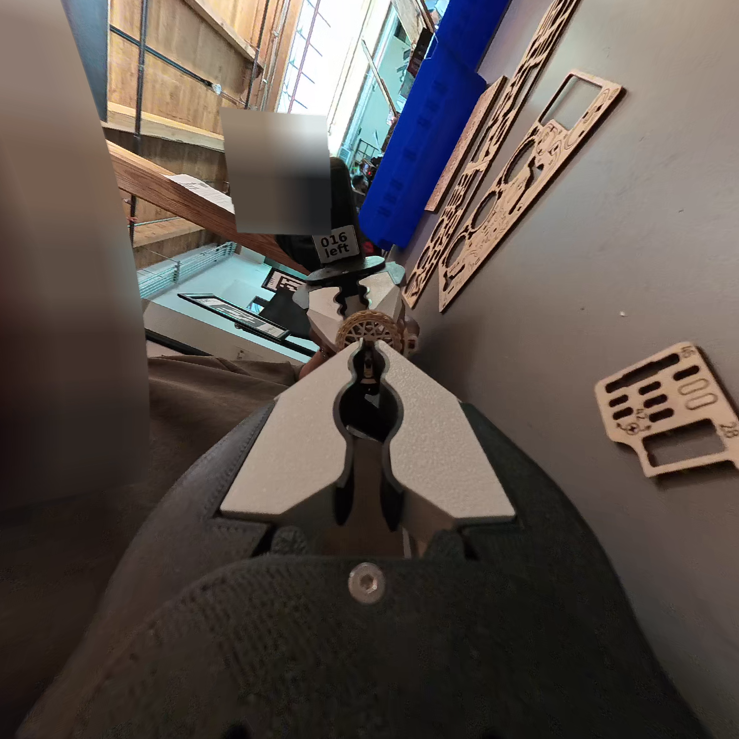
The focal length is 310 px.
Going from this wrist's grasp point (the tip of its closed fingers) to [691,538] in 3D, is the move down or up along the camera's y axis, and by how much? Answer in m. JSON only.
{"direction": "down", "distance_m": 0.054}

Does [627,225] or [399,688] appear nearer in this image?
[399,688]

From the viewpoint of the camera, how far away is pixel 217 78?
4.151 meters

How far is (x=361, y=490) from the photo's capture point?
25.7cm

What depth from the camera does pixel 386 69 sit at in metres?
4.750

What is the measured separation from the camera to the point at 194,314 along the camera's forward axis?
4.147 m

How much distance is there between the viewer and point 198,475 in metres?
0.072

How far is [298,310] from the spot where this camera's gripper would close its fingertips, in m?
1.439

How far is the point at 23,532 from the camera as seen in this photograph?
178 mm

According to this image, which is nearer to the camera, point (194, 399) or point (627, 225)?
point (627, 225)

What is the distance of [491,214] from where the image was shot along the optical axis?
0.254 m

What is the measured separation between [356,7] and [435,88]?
644.6 cm

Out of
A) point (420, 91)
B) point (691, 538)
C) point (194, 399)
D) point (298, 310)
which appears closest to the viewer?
point (691, 538)

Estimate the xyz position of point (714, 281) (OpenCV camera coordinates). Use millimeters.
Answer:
(99, -25, 89)

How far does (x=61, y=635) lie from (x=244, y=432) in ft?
0.580

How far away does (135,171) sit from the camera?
1691 mm

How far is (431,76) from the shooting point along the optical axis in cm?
46.0

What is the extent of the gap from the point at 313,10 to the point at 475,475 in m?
7.215

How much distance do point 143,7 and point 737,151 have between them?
4.295 meters

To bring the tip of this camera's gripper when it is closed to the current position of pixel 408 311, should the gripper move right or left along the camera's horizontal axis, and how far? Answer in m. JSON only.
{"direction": "right", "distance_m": 0.049}

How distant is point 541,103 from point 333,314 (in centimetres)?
25.4

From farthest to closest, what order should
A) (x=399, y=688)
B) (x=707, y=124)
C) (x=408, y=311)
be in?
1. (x=408, y=311)
2. (x=707, y=124)
3. (x=399, y=688)

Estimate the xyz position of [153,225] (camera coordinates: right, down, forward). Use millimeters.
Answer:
(-2771, -1848, 3975)

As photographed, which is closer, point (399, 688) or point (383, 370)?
point (399, 688)

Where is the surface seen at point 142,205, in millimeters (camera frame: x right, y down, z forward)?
(-2685, -1935, 3663)

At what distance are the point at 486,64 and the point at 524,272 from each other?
2.024 feet

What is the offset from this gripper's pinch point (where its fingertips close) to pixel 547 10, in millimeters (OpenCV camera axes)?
(186, -360, 171)
